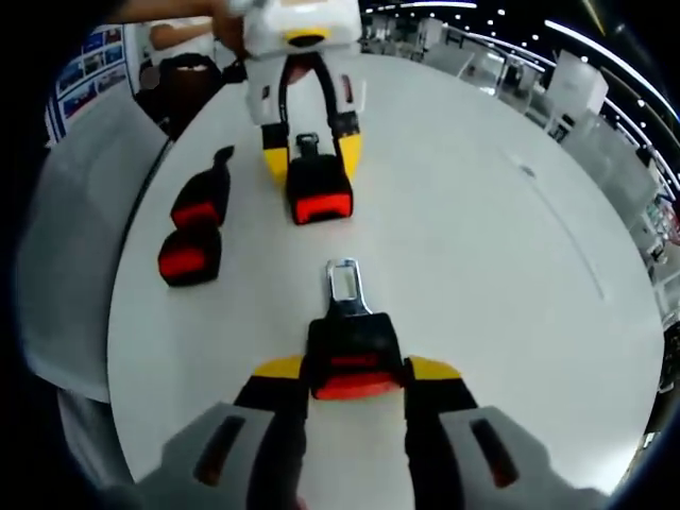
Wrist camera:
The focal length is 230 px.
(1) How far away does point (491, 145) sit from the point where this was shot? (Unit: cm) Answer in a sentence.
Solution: Looking through the camera, point (491, 145) is about 31.5 cm away.
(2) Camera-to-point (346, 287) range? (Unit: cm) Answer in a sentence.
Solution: In camera coordinates, point (346, 287) has a depth of 15.3 cm.
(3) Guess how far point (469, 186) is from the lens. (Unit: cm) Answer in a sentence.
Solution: Looking through the camera, point (469, 186) is about 23.0 cm away.
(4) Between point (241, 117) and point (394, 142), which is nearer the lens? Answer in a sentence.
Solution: Of point (394, 142) and point (241, 117), the one in front from the camera's view is point (394, 142).
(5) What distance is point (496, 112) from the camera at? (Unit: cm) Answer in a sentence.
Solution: The distance between the lens and point (496, 112) is 49.3 cm.
